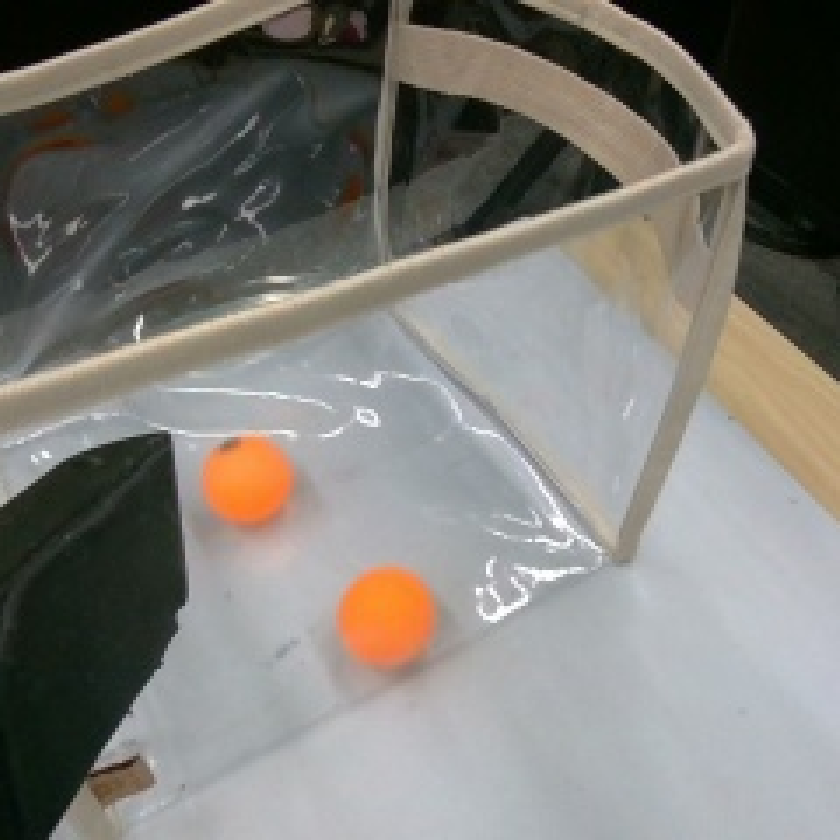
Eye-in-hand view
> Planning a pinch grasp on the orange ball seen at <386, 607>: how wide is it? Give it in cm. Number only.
4.0
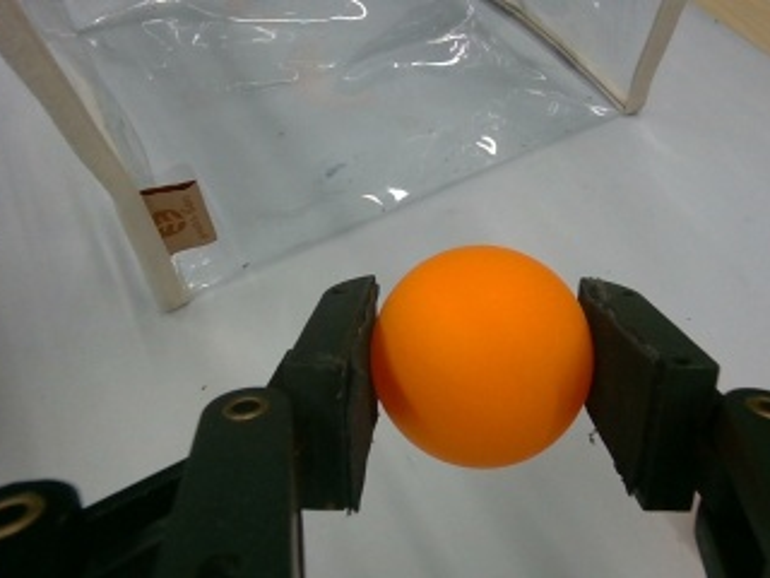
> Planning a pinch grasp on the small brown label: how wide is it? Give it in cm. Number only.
1.7
